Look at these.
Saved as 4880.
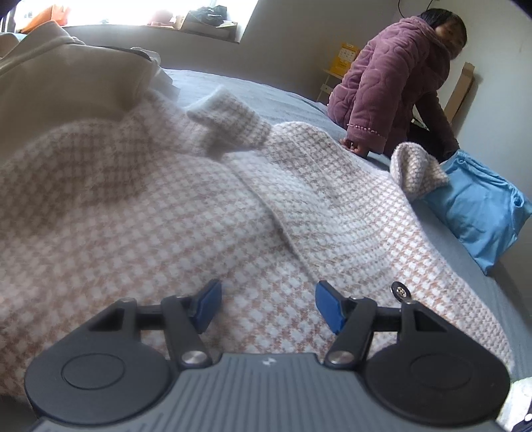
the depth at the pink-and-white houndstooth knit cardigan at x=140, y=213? 0.18 meters.
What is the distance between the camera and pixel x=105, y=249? 0.14 meters.
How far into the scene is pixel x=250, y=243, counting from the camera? 0.20 meters.
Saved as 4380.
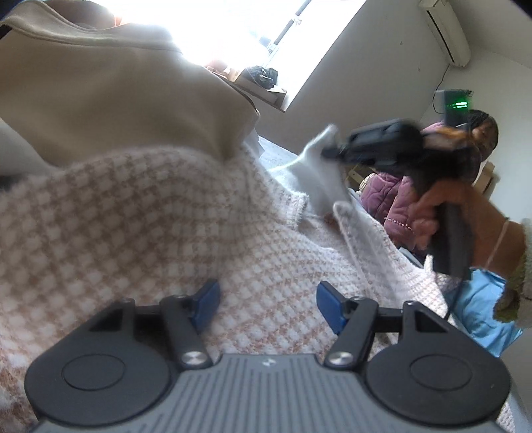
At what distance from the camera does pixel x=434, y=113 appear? 1.72 meters.
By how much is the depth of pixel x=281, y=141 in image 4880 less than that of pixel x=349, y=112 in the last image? 1.30 meters.
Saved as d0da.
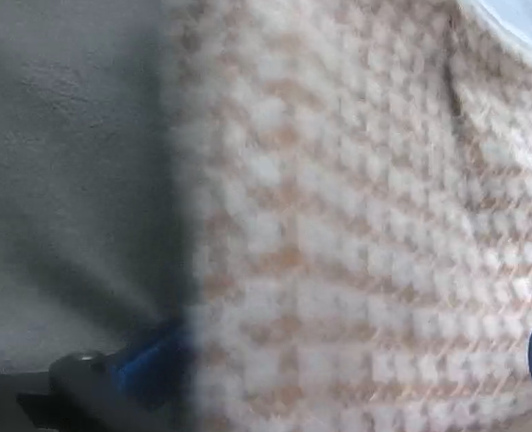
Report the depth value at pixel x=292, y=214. 0.13 meters.
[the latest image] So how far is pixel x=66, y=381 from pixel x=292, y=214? 0.06 meters.
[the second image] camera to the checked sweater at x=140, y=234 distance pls 0.14 meters.
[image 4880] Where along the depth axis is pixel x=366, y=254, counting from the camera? 0.26 meters.
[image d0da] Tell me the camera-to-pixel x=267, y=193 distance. 0.12 meters.
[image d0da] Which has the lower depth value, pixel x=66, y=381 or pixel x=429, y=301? Pixel x=66, y=381.
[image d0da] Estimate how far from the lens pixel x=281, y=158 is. 0.13 meters.
